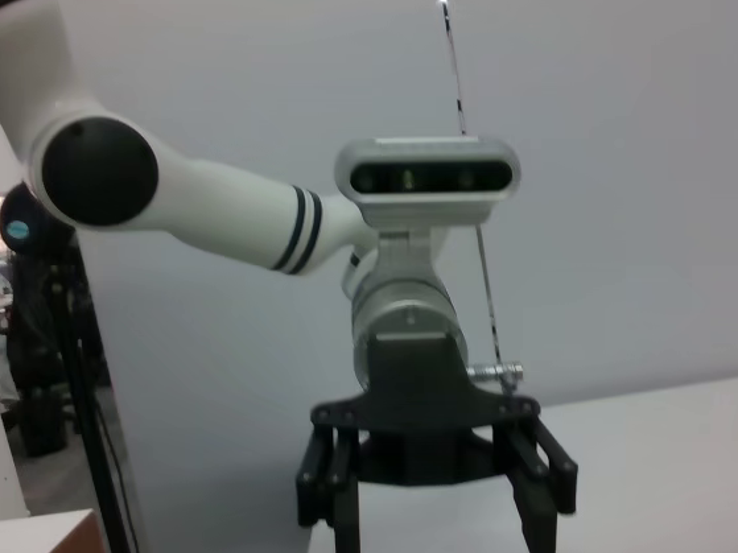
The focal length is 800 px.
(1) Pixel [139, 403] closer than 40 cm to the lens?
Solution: nope
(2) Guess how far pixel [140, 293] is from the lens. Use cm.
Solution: Roughly 87.8 cm from the viewpoint.
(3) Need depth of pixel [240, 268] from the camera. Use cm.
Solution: 87.0 cm from the camera.
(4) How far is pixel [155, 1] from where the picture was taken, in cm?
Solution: Roughly 83.8 cm.
